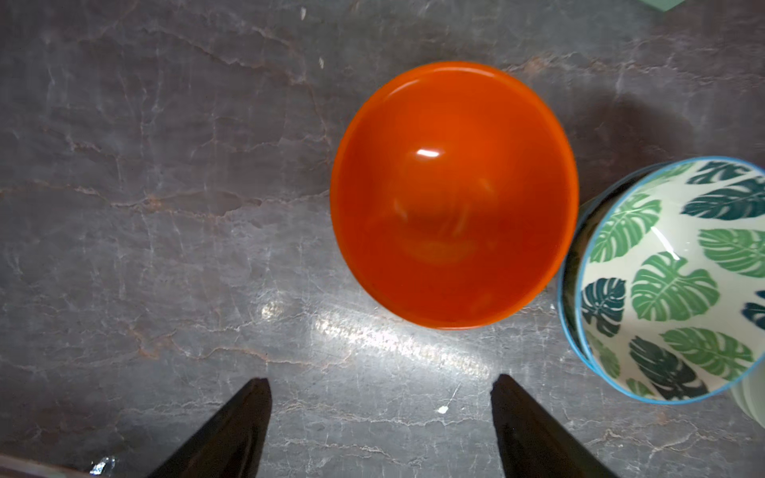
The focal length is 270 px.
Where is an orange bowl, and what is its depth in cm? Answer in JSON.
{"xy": [455, 188], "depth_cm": 15.8}
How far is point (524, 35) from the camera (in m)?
0.178
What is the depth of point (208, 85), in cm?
17.2
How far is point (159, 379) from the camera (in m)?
0.195
